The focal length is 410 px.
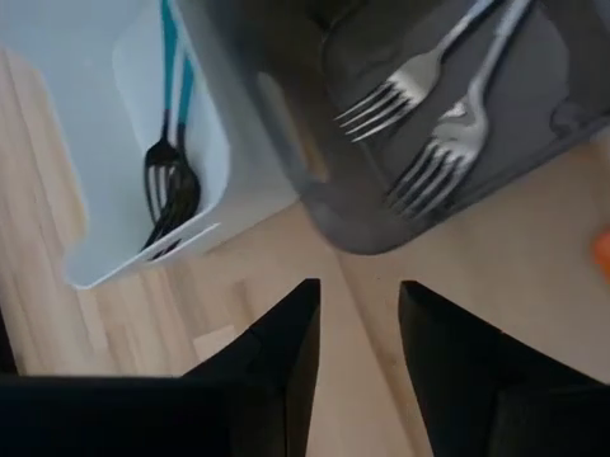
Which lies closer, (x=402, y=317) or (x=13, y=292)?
(x=402, y=317)

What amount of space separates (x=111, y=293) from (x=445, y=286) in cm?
25.6

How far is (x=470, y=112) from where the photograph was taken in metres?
0.192

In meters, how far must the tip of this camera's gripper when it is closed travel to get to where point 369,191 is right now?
0.102

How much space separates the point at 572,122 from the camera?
17.4cm

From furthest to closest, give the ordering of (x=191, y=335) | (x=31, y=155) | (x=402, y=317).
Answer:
(x=31, y=155)
(x=191, y=335)
(x=402, y=317)

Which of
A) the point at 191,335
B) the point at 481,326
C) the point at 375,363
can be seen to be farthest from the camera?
the point at 191,335

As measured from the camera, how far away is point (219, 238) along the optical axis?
249 mm

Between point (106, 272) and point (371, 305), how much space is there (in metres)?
0.151

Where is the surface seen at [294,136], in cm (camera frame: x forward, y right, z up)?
(17.9, -0.4, 4.0)

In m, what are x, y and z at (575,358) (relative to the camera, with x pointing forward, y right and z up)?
(0.176, 0.121, -0.058)

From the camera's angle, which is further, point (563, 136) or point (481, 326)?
point (563, 136)

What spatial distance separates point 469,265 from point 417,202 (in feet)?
0.133

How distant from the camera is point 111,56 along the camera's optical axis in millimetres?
315

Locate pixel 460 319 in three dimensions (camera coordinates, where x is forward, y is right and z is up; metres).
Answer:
(0.079, 0.031, -0.018)

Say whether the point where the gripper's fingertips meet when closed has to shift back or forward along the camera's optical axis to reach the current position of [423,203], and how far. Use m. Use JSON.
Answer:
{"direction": "forward", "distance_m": 0.095}

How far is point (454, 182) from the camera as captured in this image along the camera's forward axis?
0.196m

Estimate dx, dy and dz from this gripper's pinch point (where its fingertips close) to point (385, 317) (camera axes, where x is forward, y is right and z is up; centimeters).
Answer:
(11.1, 2.7, -2.8)

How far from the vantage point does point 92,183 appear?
273 millimetres

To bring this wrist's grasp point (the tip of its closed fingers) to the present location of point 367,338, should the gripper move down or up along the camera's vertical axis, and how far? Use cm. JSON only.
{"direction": "down", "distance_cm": 4.0}

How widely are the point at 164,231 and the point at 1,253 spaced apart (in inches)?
9.45

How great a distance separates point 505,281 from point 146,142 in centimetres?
25.4

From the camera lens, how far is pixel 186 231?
0.618 feet

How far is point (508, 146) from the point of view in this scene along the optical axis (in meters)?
0.186

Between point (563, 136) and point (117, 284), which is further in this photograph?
point (117, 284)

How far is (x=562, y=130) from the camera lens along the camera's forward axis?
0.576 ft

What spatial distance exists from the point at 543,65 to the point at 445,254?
97 millimetres
